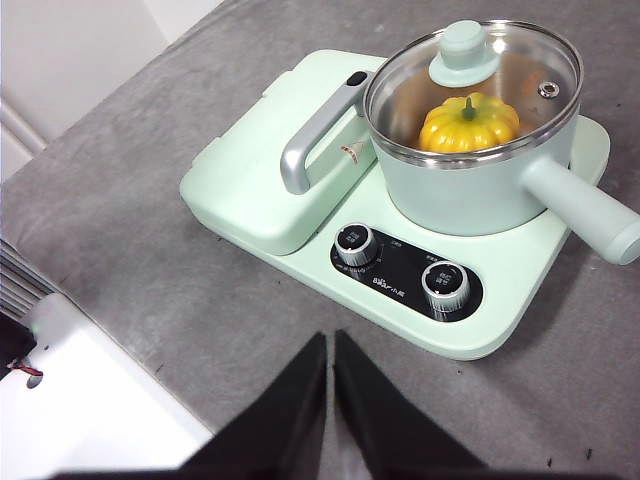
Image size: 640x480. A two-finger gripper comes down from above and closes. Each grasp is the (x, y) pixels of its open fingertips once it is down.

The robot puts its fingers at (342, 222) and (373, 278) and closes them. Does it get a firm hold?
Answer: Yes

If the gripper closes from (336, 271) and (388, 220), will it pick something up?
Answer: No

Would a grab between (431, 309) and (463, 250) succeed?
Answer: No

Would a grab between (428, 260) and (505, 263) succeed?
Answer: No

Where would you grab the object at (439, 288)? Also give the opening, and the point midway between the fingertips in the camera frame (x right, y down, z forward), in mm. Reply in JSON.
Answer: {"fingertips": [[410, 295], [486, 284]], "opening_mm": 55, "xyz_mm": [90, 39, 339]}

